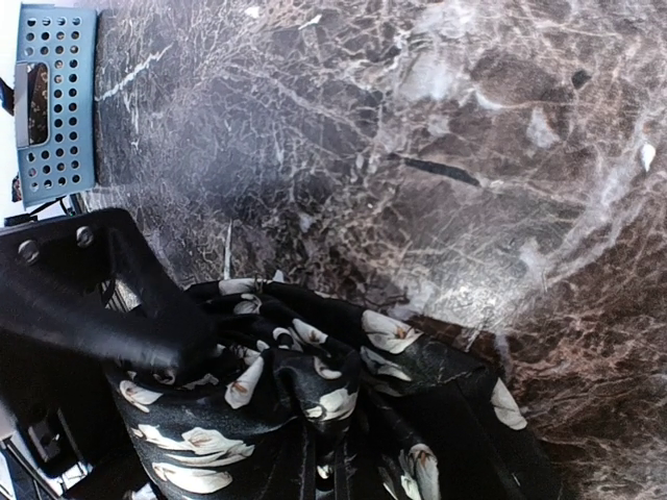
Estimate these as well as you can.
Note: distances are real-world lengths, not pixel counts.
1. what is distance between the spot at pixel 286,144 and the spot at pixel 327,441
0.079 m.
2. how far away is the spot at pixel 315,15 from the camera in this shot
0.079 m.
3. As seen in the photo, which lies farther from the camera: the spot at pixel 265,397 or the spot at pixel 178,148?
The spot at pixel 178,148.
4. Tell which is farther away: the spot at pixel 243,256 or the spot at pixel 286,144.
The spot at pixel 243,256.
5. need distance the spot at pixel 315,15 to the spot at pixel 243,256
0.084 m.
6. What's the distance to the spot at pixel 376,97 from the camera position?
0.074 m.
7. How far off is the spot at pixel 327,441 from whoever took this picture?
0.075 m.
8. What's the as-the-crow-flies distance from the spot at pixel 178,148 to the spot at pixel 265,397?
0.123 m.
